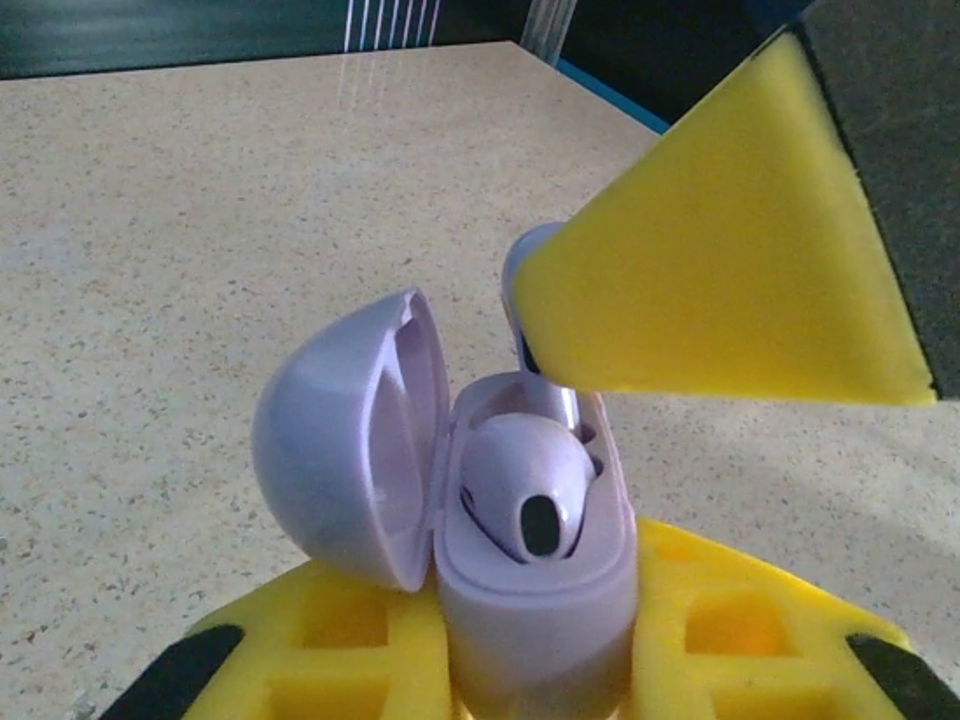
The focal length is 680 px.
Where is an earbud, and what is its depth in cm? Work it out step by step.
Location: (527, 472)
Opposite edges: (506, 550), (541, 417)
Apparent size = sqrt((541 - 506)^2 + (550 - 417)^2) = 138 px
Physical size ≈ 1.3 cm
Distance = focal length * physical size / apparent size = 680 * 1.3 / 138 = 6.4 cm
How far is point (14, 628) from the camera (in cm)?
23.0
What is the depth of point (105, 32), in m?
0.500
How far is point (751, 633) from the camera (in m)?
0.068
